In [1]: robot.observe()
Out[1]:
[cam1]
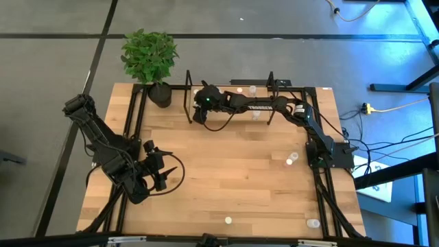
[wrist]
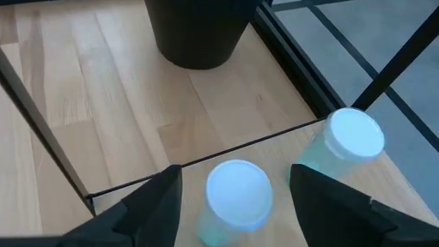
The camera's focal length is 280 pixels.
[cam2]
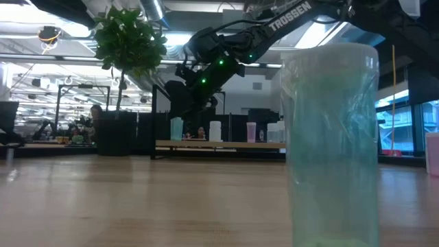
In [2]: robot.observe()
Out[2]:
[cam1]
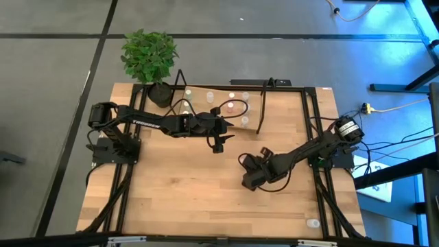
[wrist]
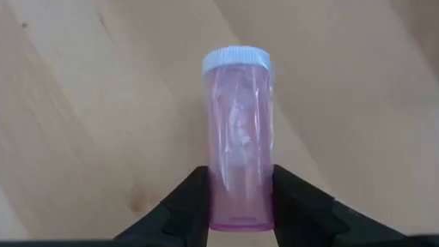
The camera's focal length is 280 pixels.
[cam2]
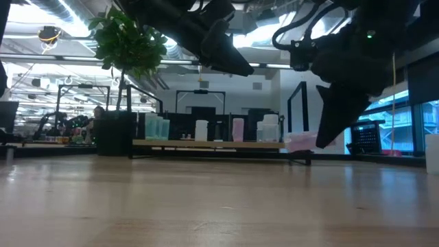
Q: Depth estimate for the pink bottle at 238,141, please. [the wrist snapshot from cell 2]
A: approx. 9.3 cm
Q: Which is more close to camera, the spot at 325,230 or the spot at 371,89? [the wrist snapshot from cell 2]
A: the spot at 325,230
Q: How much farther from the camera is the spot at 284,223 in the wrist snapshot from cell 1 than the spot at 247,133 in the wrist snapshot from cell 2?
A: 7.2 cm
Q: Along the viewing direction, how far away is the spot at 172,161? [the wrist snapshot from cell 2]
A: approx. 14.4 cm
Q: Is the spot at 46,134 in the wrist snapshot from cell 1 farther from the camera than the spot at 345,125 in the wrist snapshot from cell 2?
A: no
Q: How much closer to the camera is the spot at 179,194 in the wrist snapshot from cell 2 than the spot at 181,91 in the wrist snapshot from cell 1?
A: 18.8 cm
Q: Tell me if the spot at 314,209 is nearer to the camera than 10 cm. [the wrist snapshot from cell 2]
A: yes
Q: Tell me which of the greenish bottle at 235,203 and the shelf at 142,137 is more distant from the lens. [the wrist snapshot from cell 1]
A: the shelf
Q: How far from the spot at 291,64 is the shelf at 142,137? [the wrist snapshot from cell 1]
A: approx. 16.9 cm
